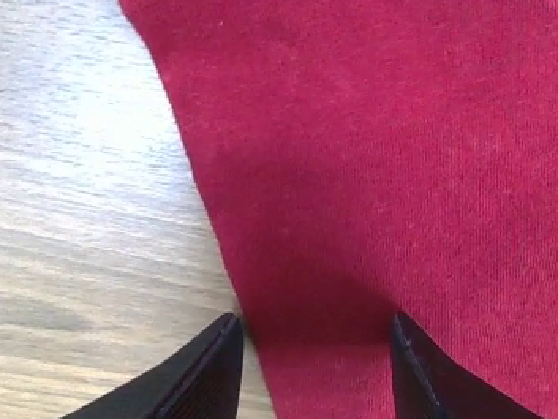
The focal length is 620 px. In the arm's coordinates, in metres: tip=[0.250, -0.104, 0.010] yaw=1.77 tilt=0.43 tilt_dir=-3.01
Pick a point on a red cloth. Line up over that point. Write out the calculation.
Red cloth: pixel (519, 105)
Going straight down, the gripper lands at: (313, 318)
Gap right in the image ≈ 0.044 m
Gap up in the image ≈ 0.052 m
Image right, in the arm's axes = (cos(yaw), sin(yaw)) = (cos(1.77), sin(1.77)) = (-0.198, 0.980)
Image up, in the arm's axes = (-sin(yaw), cos(yaw)) = (-0.980, -0.198)
Move = gap right × image right + gap up × image up = 0.044 × (-0.198, 0.980) + 0.052 × (-0.980, -0.198) = (-0.060, 0.033) m
Target = tip + move = (0.250, -0.104) + (-0.060, 0.033) = (0.190, -0.071) m
Length of the move = √((-0.060)² + 0.033²) = 0.068 m
Already lined up (within 0.02 m)? 0.068 ≥ 0.02, so no
